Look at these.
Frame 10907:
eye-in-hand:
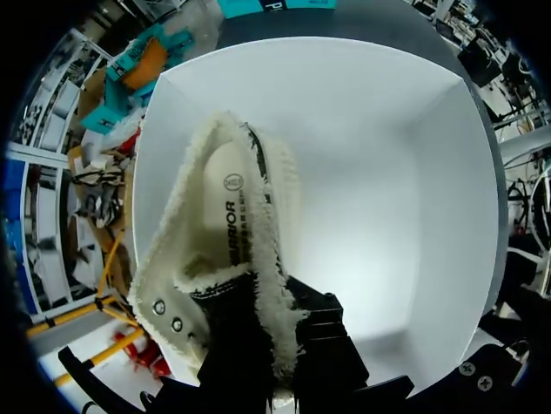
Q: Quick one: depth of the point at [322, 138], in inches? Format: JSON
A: {"estimate_in": 8.8}
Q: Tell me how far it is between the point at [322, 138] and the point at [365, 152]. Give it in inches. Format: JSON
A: {"estimate_in": 2.4}
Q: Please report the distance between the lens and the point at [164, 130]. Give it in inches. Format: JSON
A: {"estimate_in": 5.2}
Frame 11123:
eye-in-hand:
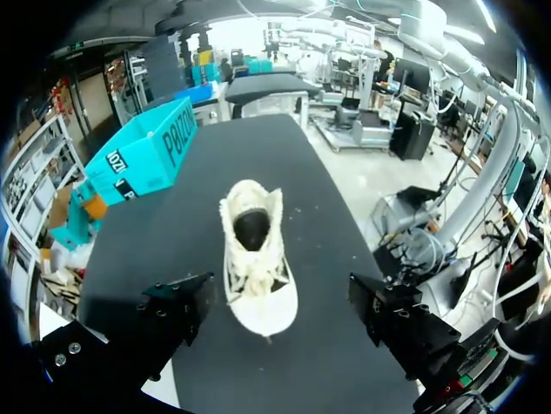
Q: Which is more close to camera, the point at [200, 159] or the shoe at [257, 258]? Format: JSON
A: {"estimate": "shoe at [257, 258]"}
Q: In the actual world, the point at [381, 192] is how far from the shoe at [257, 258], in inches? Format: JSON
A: {"estimate_in": 63.0}
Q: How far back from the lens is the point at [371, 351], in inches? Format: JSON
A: {"estimate_in": 7.1}
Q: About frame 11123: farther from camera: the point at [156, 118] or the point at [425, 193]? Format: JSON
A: {"estimate": "point at [425, 193]"}
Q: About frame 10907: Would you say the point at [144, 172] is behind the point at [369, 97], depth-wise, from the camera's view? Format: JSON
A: {"estimate": false}
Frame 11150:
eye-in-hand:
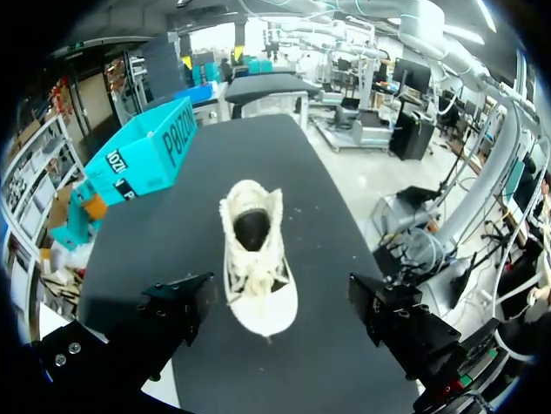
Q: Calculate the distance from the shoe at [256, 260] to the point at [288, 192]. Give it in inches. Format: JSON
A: {"estimate_in": 8.6}
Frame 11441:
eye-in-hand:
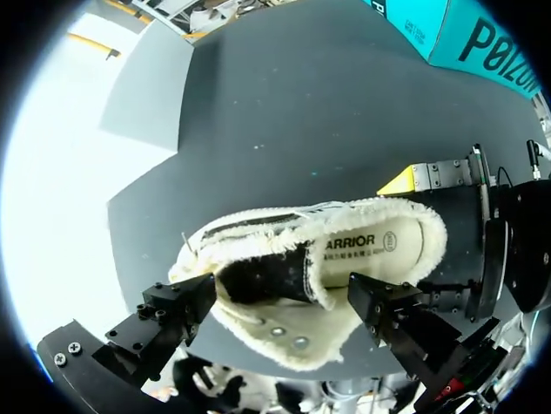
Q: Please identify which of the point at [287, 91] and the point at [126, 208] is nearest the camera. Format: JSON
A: {"estimate": "point at [287, 91]"}
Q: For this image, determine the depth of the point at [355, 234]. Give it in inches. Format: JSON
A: {"estimate_in": 5.6}
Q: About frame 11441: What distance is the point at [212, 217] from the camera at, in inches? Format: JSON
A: {"estimate_in": 8.7}
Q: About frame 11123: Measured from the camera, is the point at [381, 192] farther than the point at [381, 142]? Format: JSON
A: {"estimate": false}
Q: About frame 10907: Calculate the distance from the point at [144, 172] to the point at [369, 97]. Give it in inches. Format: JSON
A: {"estimate_in": 9.3}
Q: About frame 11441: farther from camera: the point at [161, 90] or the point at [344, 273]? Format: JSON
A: {"estimate": "point at [161, 90]"}
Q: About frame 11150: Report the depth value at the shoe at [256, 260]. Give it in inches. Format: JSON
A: {"estimate_in": 8.2}
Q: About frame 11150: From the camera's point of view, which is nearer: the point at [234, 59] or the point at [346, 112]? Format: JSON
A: {"estimate": "point at [346, 112]"}
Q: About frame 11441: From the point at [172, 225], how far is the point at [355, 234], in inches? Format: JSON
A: {"estimate_in": 9.8}
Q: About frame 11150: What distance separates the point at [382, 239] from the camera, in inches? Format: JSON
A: {"estimate_in": 37.0}
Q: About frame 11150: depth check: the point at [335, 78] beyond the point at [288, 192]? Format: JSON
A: {"estimate": true}
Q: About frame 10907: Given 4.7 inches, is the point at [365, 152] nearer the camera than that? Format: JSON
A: {"estimate": false}
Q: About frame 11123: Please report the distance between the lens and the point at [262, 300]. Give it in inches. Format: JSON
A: {"estimate_in": 7.9}
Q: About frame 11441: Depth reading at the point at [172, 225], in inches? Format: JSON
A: {"estimate_in": 9.9}
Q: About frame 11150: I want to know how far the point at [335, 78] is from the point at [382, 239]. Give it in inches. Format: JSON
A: {"estimate_in": 141.4}
